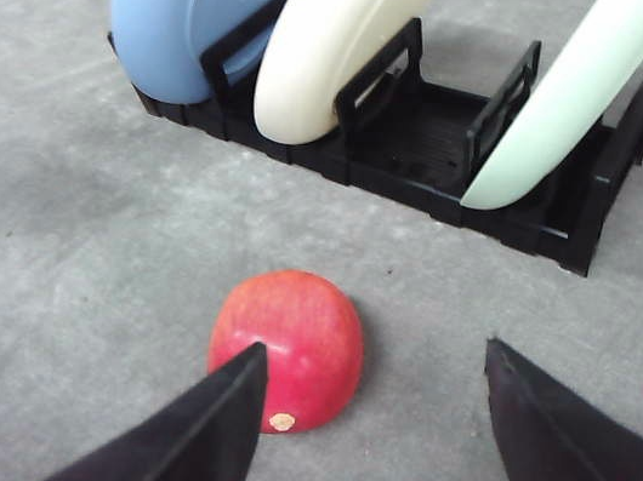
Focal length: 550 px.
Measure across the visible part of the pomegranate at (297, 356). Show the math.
True size ≈ 8.0 cm
Opposite edges: (236, 286), (343, 408)
Apparent size = √((343 - 236)² + (408 - 286)²) = 162 px
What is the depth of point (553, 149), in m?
0.244
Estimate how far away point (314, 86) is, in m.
0.325
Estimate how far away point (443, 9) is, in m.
0.554
